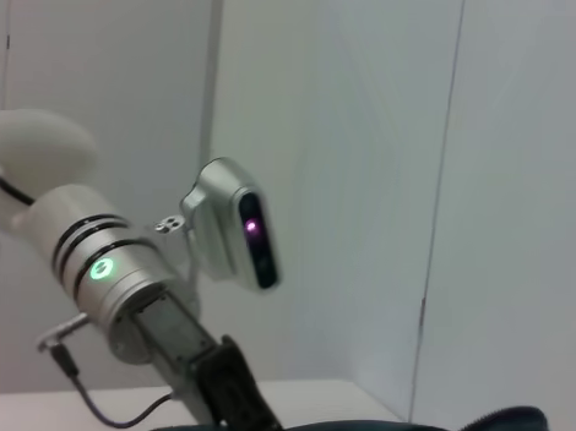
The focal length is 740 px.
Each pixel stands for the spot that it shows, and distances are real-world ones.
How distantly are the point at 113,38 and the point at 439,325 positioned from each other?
96.9 cm

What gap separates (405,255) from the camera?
0.832 m

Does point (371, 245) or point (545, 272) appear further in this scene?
point (371, 245)

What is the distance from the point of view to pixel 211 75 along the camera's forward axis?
4.959 ft

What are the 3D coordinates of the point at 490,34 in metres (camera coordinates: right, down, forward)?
(0.198, -0.177, 0.715)

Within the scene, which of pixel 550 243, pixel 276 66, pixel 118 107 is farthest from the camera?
pixel 118 107

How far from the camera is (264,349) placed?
1.192 metres

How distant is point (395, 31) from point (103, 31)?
76.9 cm

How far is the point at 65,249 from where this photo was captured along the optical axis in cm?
52.7

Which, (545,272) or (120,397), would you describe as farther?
(120,397)

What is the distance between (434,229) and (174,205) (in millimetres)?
860

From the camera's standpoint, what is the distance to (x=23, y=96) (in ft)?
4.741

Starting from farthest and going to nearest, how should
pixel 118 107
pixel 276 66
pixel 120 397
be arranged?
1. pixel 118 107
2. pixel 276 66
3. pixel 120 397

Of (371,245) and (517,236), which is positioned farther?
(371,245)

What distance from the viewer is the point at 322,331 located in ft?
3.306

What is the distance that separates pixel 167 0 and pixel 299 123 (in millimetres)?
529

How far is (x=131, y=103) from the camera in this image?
1493mm

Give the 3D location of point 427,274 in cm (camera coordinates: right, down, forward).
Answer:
(15.0, 6.4, 79.1)

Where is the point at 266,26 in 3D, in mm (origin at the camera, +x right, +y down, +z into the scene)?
(-35, -316, 1244)

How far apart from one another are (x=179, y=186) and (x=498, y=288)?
0.962 meters

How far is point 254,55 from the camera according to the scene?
1291 mm

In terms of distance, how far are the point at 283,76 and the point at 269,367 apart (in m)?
0.459

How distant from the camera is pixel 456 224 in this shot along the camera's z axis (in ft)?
2.460
